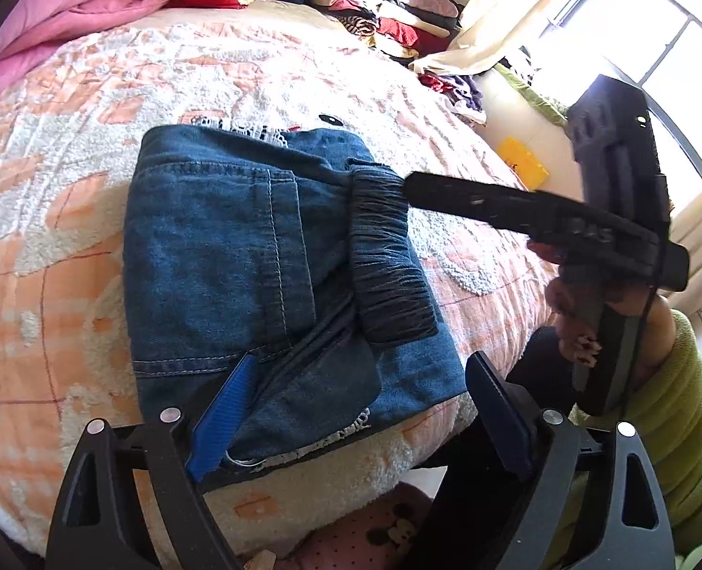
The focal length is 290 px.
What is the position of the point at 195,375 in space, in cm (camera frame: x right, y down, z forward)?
(-5.9, 3.5, 9.7)

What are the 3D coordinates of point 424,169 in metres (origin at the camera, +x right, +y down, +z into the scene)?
(0.085, -0.133, 0.313)

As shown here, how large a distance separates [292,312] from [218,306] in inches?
1.19

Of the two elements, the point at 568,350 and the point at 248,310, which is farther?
the point at 568,350

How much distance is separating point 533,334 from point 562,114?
1.684m

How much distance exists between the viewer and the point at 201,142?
5.36 inches

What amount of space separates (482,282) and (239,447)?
24.5 cm

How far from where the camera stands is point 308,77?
0.353 metres

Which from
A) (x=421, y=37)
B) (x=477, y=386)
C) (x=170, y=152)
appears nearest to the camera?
(x=477, y=386)

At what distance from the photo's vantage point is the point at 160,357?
0.097 metres

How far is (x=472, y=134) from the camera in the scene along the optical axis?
504 millimetres

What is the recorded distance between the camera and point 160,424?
6.5 centimetres

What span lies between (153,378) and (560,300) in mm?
222

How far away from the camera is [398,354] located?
0.173m

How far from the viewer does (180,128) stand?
0.436 ft

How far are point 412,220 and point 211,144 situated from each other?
0.180 m

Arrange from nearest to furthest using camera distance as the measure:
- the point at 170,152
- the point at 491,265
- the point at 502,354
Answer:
1. the point at 170,152
2. the point at 502,354
3. the point at 491,265

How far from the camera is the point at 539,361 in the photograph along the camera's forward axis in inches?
10.45

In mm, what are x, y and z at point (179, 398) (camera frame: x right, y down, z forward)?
(-67, 44, 94)

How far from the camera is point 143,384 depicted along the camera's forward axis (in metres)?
0.095

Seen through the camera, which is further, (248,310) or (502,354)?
(502,354)

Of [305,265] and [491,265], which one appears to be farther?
[491,265]

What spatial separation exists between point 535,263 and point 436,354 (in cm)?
26.5
